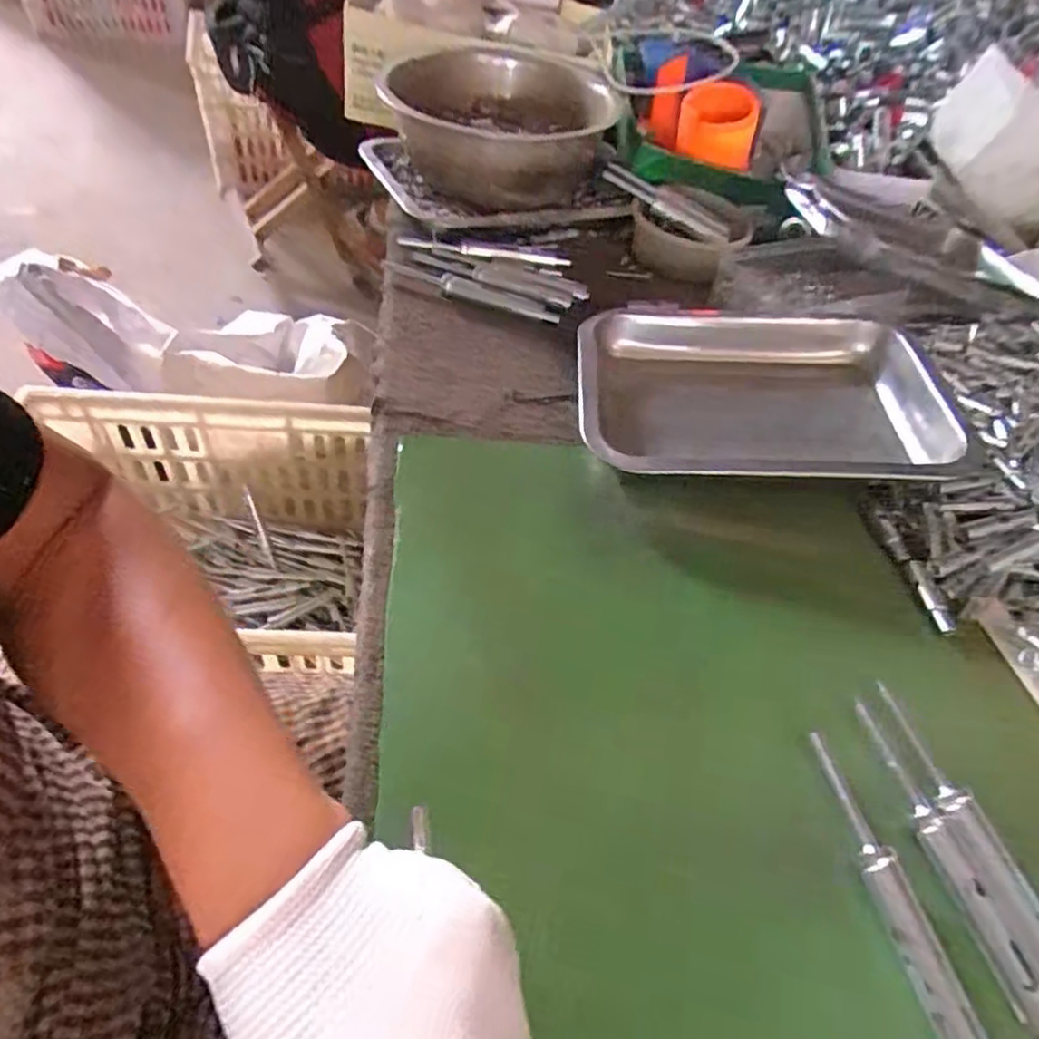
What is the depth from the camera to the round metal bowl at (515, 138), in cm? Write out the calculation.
Edge pixels: (380, 99), (621, 99)
Real size parallel to the image plane ≈ 23.4 cm
Apparent size = 621 − 380 = 241 px
Focal length ≈ 680 px
Depth = focal length × real size / apparent size = 680 × 23.4 / 241 = 66.0 cm
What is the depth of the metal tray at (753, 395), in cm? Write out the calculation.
Edge pixels: (577, 392), (955, 405)
Real size parallel to the image plane ≈ 27.8 cm
Apparent size = √((955 − 577)² + (405 − 392)²) = 378 px
Depth = focal length × real size / apparent size = 680 × 27.8 / 378 = 50.0 cm
